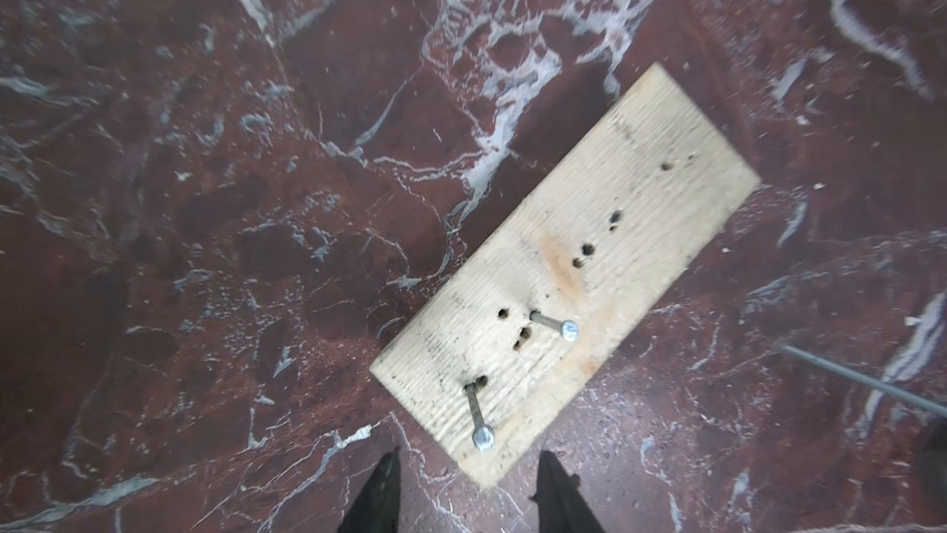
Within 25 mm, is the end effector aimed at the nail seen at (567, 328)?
nope

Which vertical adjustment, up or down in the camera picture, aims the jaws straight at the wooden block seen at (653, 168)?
up

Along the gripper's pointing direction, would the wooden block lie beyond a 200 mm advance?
nope

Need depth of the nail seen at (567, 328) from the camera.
about 132 mm

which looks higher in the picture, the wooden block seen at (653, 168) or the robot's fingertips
the wooden block seen at (653, 168)

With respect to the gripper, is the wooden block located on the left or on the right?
right

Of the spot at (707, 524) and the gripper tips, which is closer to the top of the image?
the gripper tips

